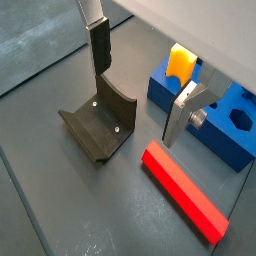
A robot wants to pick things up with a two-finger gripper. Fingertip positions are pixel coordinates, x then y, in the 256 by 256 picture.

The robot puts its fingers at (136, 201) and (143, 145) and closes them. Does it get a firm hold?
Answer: No

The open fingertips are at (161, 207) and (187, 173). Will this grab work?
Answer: Yes

